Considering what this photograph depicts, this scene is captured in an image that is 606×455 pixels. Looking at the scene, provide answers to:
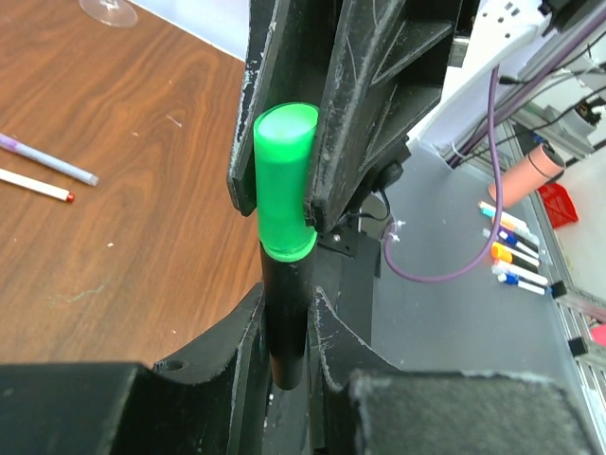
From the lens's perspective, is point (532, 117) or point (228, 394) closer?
point (228, 394)

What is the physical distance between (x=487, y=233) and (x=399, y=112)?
65.6 cm

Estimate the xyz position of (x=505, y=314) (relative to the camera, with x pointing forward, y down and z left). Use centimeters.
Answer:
(59.5, 13.6, -31.8)

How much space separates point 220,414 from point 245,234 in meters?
0.408

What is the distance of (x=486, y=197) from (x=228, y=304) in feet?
2.032

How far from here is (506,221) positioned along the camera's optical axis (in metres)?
0.728

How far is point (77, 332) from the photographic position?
31.8 centimetres

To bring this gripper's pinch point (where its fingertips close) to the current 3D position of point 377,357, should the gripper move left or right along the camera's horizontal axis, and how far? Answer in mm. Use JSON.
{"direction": "right", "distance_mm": 23}

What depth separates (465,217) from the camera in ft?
2.290

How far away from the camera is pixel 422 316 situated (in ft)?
1.675

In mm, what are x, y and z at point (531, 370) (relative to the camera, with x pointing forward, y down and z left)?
(549, 210, -335)

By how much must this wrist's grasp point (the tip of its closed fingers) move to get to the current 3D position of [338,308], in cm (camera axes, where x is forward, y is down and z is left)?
(30.3, 7.1, -4.4)

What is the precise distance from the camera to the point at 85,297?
13.23 inches

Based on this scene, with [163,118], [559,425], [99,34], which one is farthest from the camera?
[99,34]

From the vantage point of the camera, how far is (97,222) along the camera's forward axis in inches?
14.94

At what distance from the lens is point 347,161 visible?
9.1cm

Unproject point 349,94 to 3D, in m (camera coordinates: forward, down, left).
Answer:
(0.084, -0.031, -0.009)

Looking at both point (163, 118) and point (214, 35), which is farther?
point (214, 35)

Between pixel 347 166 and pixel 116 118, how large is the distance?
0.469 m

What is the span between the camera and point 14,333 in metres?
0.298

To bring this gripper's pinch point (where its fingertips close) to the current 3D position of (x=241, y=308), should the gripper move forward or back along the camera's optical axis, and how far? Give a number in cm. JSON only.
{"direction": "back", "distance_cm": 3.5}

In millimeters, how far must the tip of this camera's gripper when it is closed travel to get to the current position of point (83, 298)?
275

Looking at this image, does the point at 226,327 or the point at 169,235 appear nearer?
the point at 226,327

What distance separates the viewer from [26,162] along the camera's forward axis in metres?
0.379

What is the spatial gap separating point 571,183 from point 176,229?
2.965m

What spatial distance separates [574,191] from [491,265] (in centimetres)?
243.3

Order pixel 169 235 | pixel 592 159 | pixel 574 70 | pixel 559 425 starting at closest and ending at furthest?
pixel 559 425, pixel 169 235, pixel 574 70, pixel 592 159
